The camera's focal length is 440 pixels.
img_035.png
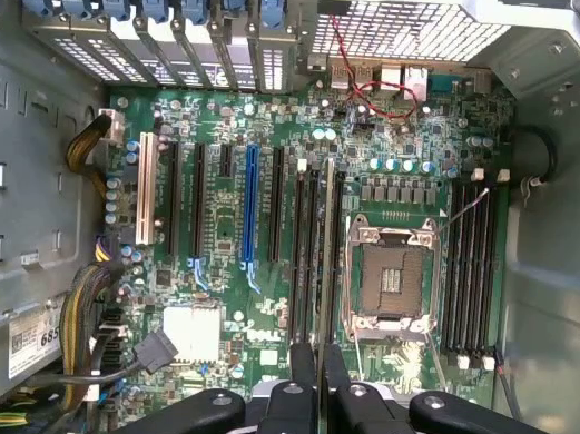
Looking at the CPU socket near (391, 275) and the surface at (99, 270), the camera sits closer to the surface at (99, 270).
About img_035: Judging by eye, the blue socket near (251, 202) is 34 centimeters from the camera.
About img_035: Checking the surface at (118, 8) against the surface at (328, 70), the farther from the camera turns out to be the surface at (328, 70).
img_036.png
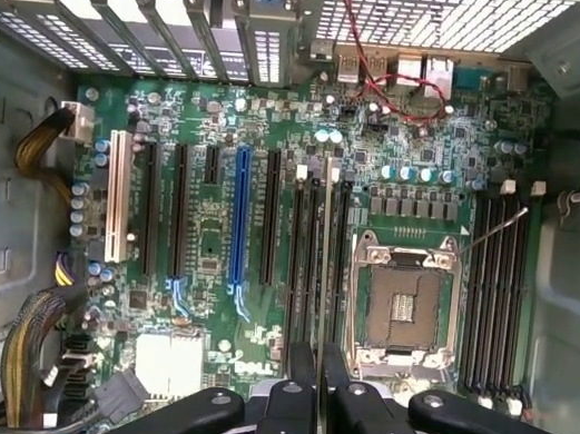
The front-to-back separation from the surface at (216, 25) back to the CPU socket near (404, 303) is 9 centimeters.
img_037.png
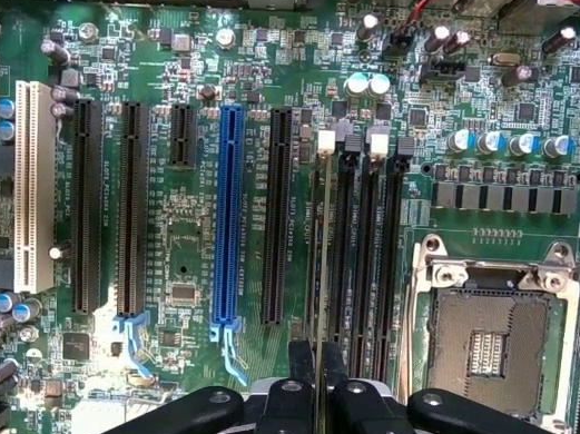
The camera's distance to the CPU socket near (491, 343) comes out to 19 centimeters.
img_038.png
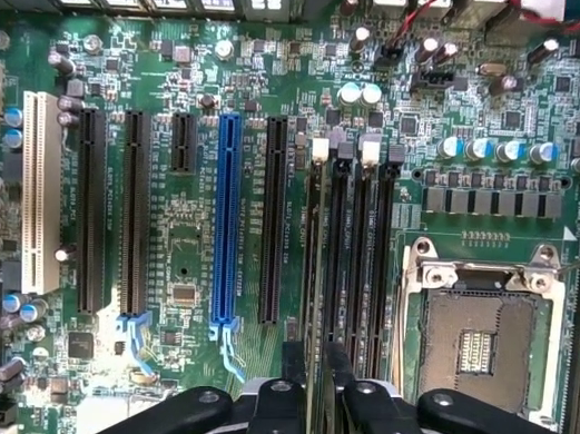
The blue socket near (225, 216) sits 19 centimeters from the camera.
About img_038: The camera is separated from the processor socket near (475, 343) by 20 centimeters.
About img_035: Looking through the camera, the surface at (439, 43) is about 28 centimeters away.
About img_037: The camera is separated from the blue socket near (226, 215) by 18 centimeters.
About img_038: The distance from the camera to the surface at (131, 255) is 19 centimeters.
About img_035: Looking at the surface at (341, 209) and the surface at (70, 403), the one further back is the surface at (341, 209).
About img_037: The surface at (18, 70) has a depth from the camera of 18 centimeters.
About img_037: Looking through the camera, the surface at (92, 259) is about 18 centimeters away.
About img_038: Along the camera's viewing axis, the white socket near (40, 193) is 18 centimeters out.
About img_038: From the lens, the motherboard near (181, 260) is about 20 centimeters away.
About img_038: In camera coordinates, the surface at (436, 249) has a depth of 20 centimeters.
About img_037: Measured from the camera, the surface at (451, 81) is 19 centimeters away.
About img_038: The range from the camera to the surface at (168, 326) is 20 centimeters.
